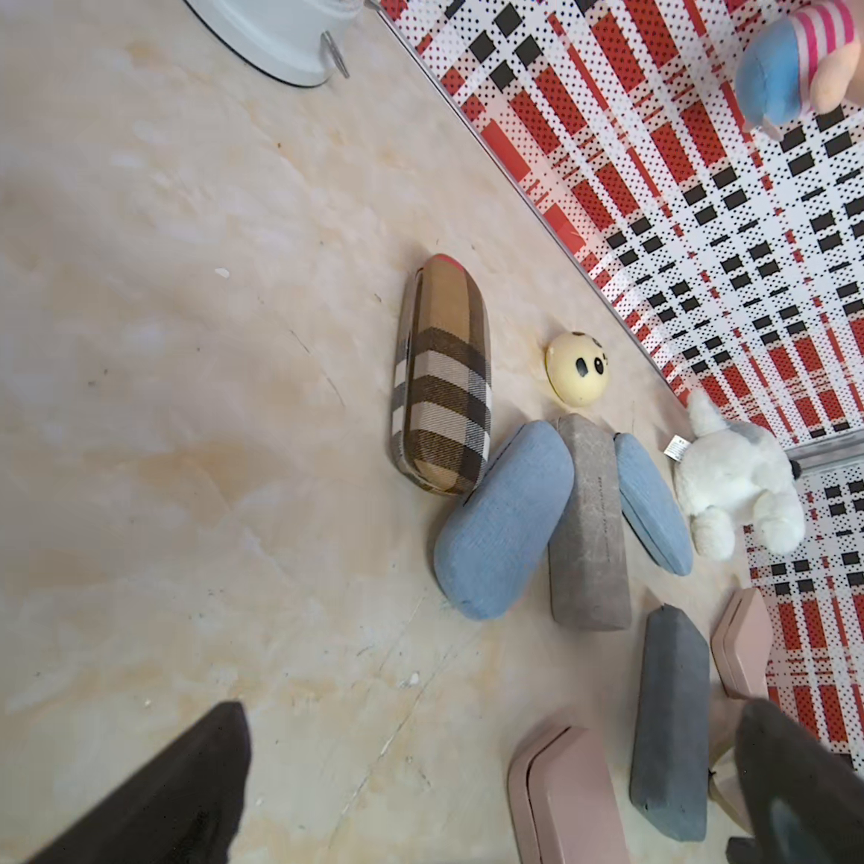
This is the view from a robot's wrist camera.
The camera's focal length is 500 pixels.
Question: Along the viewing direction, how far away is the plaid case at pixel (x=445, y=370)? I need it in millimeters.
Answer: about 300 mm

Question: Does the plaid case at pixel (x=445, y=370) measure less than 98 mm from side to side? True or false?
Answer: true

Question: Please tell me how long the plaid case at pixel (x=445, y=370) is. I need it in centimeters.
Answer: about 15.3 cm

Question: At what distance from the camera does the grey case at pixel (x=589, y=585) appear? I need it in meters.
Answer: about 0.366 m

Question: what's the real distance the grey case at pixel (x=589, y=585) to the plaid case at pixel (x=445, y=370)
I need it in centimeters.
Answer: about 18.2 cm

